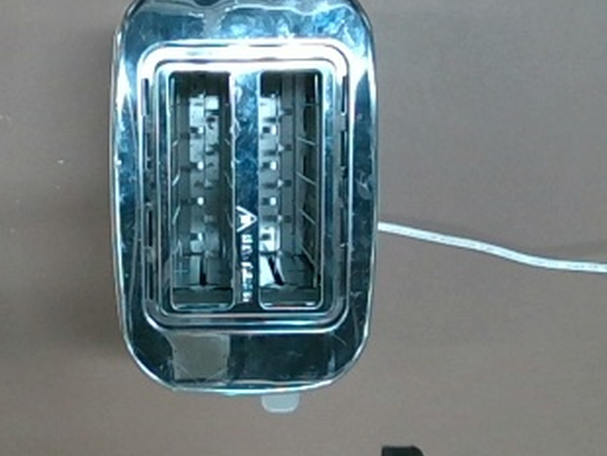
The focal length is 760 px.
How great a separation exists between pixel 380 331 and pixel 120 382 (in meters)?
0.22

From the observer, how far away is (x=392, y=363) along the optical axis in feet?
2.15

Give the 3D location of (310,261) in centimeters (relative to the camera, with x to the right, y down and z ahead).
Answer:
(0.3, 2.0, 47.4)

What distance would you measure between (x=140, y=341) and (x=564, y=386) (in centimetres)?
39.6

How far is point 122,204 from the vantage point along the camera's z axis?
43.4 cm

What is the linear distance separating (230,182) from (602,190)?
0.35 metres

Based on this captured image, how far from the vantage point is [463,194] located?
63.8 centimetres

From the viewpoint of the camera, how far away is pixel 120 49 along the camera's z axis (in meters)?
0.42

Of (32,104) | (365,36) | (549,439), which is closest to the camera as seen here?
(365,36)

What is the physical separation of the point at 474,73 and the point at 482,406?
0.28 metres

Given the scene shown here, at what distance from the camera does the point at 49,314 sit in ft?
2.01

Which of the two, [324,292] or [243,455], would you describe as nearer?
[324,292]

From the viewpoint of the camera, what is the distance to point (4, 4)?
0.57 m

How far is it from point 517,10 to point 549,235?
0.18m

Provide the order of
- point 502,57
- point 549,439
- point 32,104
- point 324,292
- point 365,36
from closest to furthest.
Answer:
point 365,36
point 324,292
point 32,104
point 502,57
point 549,439

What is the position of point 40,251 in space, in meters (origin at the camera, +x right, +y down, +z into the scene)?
(-0.216, 0.020, 0.603)

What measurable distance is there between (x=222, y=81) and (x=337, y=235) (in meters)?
0.11

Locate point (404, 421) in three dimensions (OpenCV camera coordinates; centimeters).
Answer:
(8.3, 16.3, 66.5)

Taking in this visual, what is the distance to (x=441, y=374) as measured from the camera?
66.2 centimetres

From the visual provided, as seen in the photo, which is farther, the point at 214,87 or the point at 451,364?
the point at 451,364

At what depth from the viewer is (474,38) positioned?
24.31 inches

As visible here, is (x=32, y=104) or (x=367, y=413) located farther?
(x=367, y=413)

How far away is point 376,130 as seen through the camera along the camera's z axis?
0.45 meters
